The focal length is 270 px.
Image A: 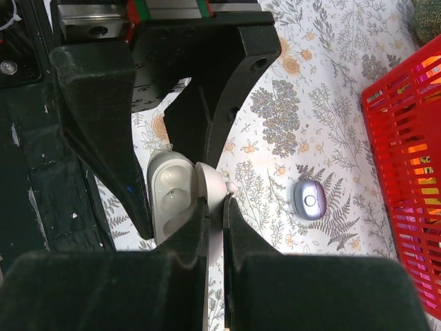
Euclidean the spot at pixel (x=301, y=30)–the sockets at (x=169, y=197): 451 mm.
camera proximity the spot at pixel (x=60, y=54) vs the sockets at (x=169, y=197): The spot at pixel (x=60, y=54).
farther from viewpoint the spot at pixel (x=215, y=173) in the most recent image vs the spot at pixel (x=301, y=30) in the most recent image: The spot at pixel (x=301, y=30) in the most recent image.
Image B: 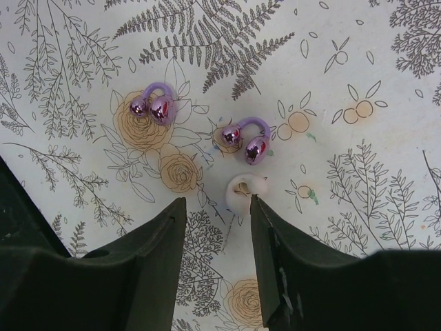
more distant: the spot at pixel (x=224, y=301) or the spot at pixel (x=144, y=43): The spot at pixel (x=224, y=301).
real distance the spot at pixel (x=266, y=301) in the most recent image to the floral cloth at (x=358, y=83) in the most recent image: 125 mm.
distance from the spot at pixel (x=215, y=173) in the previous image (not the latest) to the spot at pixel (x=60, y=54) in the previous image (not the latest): 84 mm.
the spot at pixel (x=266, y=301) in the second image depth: 101 mm.
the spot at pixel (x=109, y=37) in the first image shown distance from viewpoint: 92 mm.
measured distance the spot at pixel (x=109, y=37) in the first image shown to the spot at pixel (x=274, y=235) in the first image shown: 378 mm.
